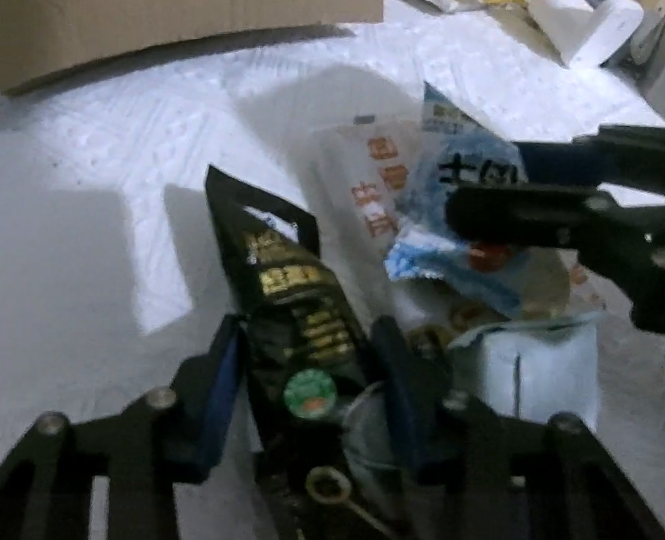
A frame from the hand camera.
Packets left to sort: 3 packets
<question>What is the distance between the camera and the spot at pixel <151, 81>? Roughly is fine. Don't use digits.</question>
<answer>Seven inches</answer>
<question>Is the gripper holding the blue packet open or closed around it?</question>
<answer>The gripper is closed around the blue packet.</answer>
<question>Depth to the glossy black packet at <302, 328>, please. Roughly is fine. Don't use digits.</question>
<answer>Four inches</answer>
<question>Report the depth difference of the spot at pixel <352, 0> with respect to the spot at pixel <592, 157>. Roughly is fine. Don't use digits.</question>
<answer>Three inches</answer>
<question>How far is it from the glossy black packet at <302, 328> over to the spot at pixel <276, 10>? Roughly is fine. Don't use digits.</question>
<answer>Seven inches</answer>
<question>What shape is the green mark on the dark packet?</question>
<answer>The green mark is round.</answer>
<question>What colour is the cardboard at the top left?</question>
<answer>Brown</answer>
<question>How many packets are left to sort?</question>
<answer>There are 3 packets left to sort.</answer>
